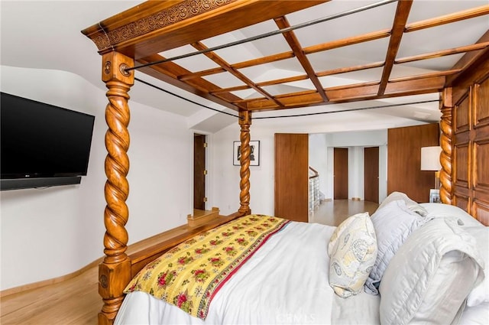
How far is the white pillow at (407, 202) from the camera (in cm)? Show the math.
Endpoints: (378, 206), (427, 212)
True span: about 36.7 cm
Span in pixels = sqrt((427 - 378)^2 + (212 - 206)^2) = 49 px
Focal length: about 230 px
Depth = focal length * true span / span in pixels = 230 * 36.7 / 49 = 172.3 cm
